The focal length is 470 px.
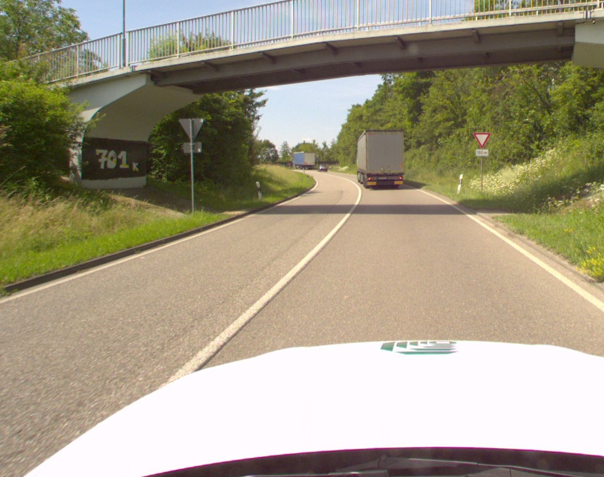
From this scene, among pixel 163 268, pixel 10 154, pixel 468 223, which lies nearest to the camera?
pixel 163 268

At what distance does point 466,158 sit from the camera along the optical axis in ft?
103

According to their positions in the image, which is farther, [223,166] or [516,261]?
[223,166]

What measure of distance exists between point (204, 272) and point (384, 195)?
18.6 meters

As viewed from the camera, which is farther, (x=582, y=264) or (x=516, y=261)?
(x=516, y=261)

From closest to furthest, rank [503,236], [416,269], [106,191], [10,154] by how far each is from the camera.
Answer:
1. [416,269]
2. [503,236]
3. [10,154]
4. [106,191]

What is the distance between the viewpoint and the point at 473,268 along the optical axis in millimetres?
6591

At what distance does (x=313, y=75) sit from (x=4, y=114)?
8.79m

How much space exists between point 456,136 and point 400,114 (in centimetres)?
2623

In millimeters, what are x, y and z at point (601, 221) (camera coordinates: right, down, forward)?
(6185, -242, 8627)

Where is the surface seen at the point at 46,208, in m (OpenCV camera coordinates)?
(-5.76, -0.81, 12.71)

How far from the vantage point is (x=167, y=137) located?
2311 cm

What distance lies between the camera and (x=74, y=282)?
310 inches

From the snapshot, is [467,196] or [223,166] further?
[223,166]

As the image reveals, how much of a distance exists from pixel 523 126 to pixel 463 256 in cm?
1709

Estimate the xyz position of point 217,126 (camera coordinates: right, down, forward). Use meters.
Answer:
(-4.03, -5.62, 24.52)

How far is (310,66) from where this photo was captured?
48.5 ft

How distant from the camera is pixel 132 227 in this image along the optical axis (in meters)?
14.1

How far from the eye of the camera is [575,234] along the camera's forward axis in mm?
7871

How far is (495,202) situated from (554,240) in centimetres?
804

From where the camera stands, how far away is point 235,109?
25.0 metres

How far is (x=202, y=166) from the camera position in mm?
24290

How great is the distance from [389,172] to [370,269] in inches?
913
